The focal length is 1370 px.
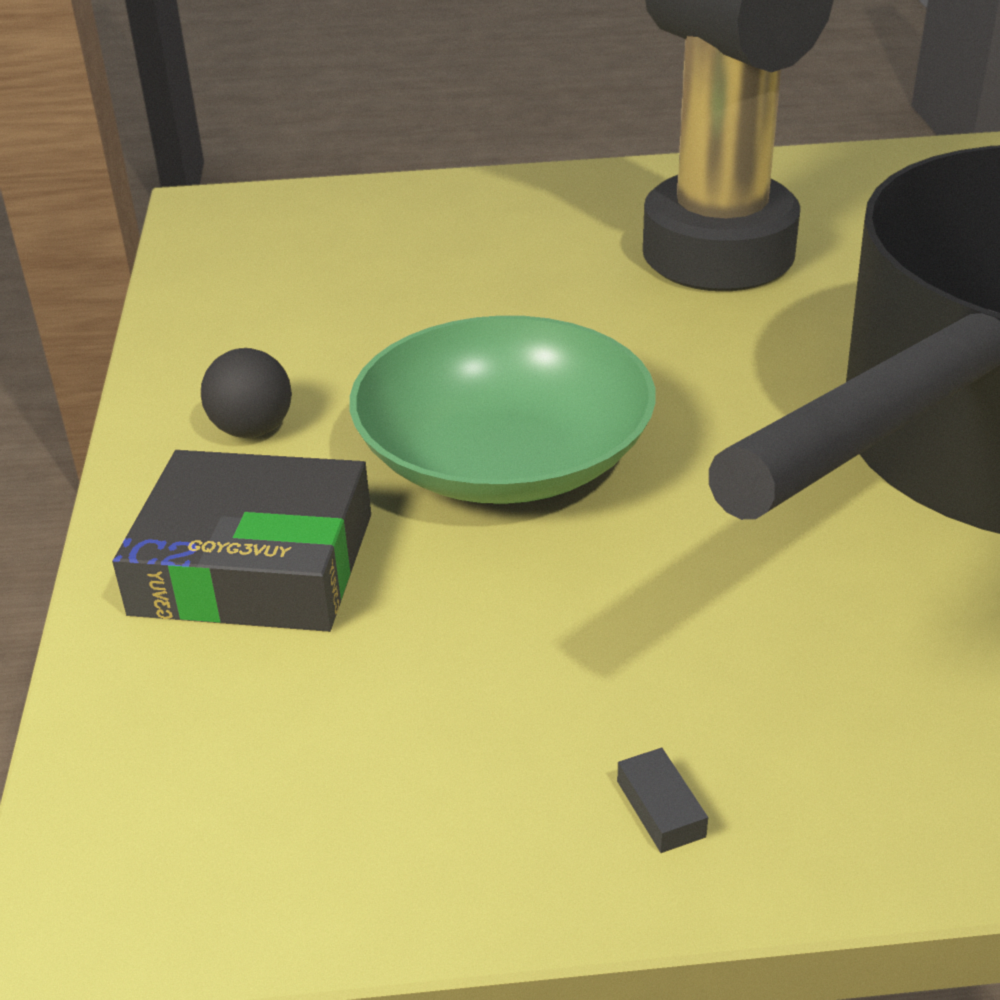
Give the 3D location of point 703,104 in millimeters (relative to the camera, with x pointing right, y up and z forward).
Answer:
(99, 192, 668)

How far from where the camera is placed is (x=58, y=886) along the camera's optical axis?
42.6 centimetres

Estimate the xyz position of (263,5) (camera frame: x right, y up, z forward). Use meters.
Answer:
(-0.690, 1.443, 4.011)

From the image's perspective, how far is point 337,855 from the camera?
0.432m

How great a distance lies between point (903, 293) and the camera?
1.732 ft

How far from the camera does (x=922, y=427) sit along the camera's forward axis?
54.5cm

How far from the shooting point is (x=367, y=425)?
579 millimetres

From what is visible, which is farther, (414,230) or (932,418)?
(414,230)

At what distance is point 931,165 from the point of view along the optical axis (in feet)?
1.985

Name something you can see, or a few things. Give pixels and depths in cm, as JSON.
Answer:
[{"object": "box", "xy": [246, 540], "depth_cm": 51.2}, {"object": "bowl", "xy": [502, 407], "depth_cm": 62.3}]

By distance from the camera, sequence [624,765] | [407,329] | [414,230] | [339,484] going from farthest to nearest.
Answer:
[414,230]
[407,329]
[339,484]
[624,765]

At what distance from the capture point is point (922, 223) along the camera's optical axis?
0.621 metres

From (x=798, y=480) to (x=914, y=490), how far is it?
0.192m

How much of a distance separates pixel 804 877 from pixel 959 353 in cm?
18.4

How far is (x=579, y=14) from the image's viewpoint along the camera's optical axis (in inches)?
152.24

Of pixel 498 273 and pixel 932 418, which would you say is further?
pixel 498 273

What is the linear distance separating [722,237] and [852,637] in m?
0.260

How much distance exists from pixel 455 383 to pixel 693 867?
274 millimetres
